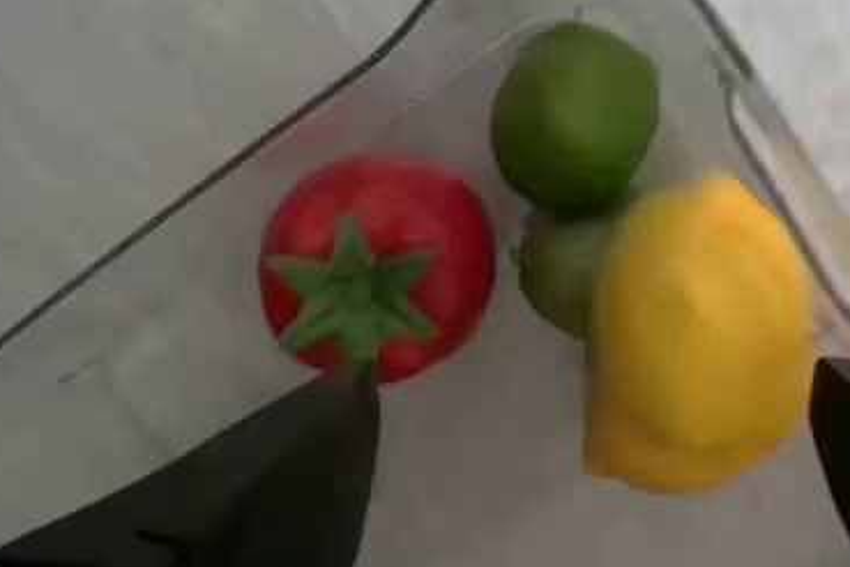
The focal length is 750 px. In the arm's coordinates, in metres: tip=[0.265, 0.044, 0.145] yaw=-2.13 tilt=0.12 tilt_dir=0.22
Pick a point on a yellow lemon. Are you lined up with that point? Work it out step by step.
Yellow lemon: pixel (696, 330)
Going straight down, the gripper lands at: (600, 250)
Offset right in the picture ~ 0.023 m
Offset up in the picture ~ -0.015 m
Picture right, in the arm's axes = (cos(yaw), sin(yaw)) = (cos(-2.13), sin(-2.13)) = (-0.531, -0.848)
Picture up, in the arm's axes = (-sin(yaw), cos(yaw)) = (0.848, -0.531)
Move = offset right * picture right + offset up * picture up = 0.023 * (-0.531, -0.848) + (-0.015) * (0.848, -0.531) = (-0.025, -0.012) m
Goal = tip + move = (0.265, 0.044) + (-0.025, -0.012) = (0.240, 0.032) m
Length of the move = sqrt((-0.025)**2 + (-0.012)**2) = 0.028 m
Lined up (within 0.02 m)? 0.028 >= 0.02, so no
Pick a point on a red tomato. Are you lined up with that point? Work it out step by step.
Red tomato: pixel (376, 263)
Going straight down, the gripper lands at: (600, 250)
Offset right in the picture ~ -0.056 m
Offset up in the picture ~ -0.002 m
Picture right, in the arm's axes = (cos(yaw), sin(yaw)) = (cos(-2.13), sin(-2.13)) = (-0.531, -0.848)
Picture up, in the arm's axes = (-sin(yaw), cos(yaw)) = (0.848, -0.531)
Move = offset right * picture right + offset up * picture up = -0.056 * (-0.531, -0.848) + (-0.002) * (0.848, -0.531) = (0.028, 0.049) m
Goal = tip + move = (0.265, 0.044) + (0.028, 0.049) = (0.293, 0.093) m
Length of the move = sqrt(0.028**2 + 0.049**2) = 0.056 m
Lined up (within 0.02 m)? 0.056 >= 0.02, so no
